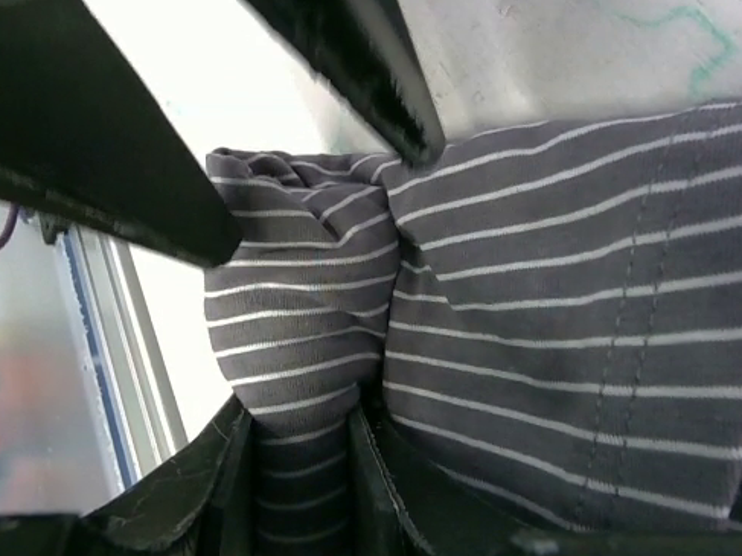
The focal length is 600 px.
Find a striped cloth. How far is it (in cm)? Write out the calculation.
Position in the image: (559, 297)
Edges: (487, 131), (524, 510)
Size in pixels = sqrt((524 - 487)**2 + (510 - 131)**2) = 381 px
Actual size ~ 6.6 cm
Depth = focal length * actual size / size in pixels = 600 * 6.6 / 381 = 10.4 cm
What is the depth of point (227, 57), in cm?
19.1
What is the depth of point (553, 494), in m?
0.097
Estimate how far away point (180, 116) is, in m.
0.224
